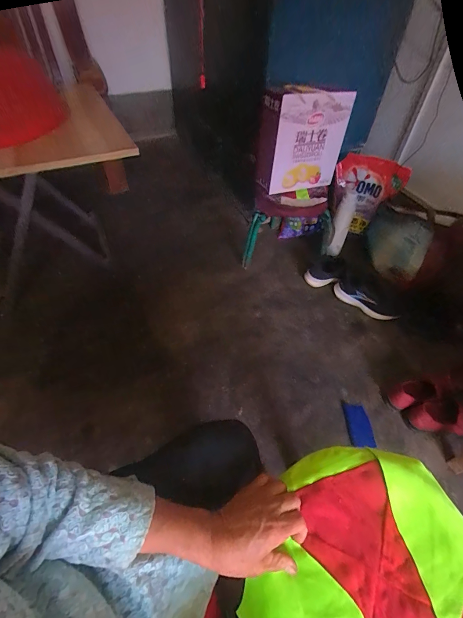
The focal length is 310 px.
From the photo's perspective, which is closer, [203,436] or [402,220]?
[203,436]

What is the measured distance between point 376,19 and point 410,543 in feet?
4.182

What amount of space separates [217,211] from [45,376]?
92.7 centimetres

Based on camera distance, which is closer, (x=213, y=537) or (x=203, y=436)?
(x=213, y=537)

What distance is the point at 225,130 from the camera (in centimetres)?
98.7

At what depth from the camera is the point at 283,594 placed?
35.3 cm

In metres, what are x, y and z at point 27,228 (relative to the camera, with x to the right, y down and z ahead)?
(-0.642, -0.253, 0.968)

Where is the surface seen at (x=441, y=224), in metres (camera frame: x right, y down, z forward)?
(0.731, -0.295, 1.075)

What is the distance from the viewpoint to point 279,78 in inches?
34.71

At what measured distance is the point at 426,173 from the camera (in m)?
1.046

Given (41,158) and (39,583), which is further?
(41,158)

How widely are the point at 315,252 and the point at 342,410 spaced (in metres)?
0.576

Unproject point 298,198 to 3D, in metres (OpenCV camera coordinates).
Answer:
(0.228, -0.377, 1.051)

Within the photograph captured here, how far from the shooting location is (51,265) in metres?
1.117

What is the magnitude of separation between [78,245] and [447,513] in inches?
46.22

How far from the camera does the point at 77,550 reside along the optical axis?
0.325 m

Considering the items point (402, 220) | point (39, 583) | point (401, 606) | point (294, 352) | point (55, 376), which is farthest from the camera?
point (402, 220)

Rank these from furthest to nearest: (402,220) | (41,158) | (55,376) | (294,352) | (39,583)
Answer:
(402,220) → (294,352) → (55,376) → (41,158) → (39,583)

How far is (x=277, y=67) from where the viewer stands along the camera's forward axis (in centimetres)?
83.8

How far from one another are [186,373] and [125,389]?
185 millimetres

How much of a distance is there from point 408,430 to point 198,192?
109.5 centimetres

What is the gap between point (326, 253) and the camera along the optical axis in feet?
3.854

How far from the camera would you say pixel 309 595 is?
0.353 meters
